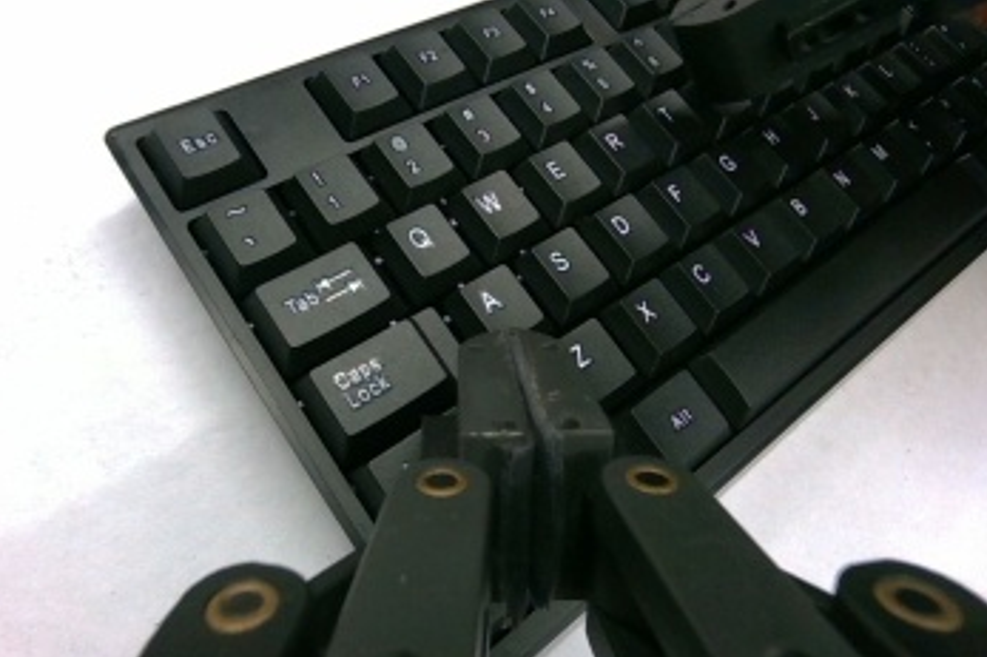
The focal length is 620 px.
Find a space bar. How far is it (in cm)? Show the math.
Position in the image: (777, 345)
Edge pixels: (827, 258), (871, 314)
Span in pixels = √((871 - 827)² + (314 - 258)²) = 71 px
True span ≈ 1.7 cm
Distance from the camera = focal length × true span / span in pixels = 620 × 1.7 / 71 = 14.8 cm
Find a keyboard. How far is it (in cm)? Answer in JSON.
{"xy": [490, 174], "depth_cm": 13.4}
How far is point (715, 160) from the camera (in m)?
0.151
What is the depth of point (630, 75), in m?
0.161
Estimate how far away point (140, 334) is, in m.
0.126
